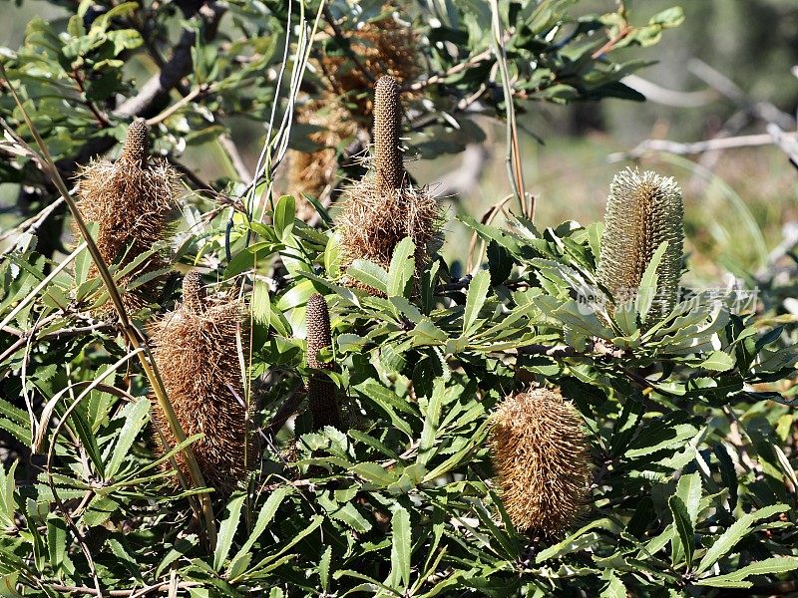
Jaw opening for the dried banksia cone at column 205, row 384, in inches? around 2.2 inches
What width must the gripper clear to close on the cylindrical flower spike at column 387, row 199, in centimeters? around 5.9 centimeters
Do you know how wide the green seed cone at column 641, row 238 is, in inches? around 2.1 inches
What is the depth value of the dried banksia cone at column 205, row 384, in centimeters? around 83.3 centimeters
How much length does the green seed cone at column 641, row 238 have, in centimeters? around 9.8 centimeters
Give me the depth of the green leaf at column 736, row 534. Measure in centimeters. around 85.7 centimeters
